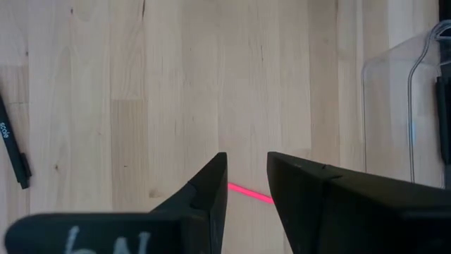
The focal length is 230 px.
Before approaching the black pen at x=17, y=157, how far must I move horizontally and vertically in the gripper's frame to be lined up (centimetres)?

26.1 cm left and 7.5 cm down

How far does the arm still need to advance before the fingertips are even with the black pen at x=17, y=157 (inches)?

5.8 in

